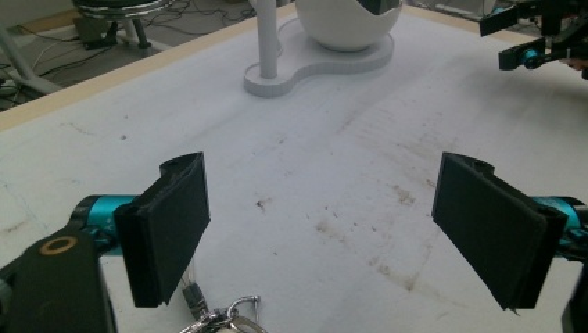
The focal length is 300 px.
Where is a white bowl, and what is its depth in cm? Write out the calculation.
Pixel: (337, 22)
Edge pixels: (303, 25), (393, 25)
Span in pixels = 393 − 303 = 90 px
Physical span ≈ 11.0 cm
Depth = focal length × physical span ÷ span in pixels = 300 × 11.0 ÷ 90 = 36.7 cm
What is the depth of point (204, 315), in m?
0.17
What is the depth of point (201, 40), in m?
0.47
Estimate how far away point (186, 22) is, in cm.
203.4
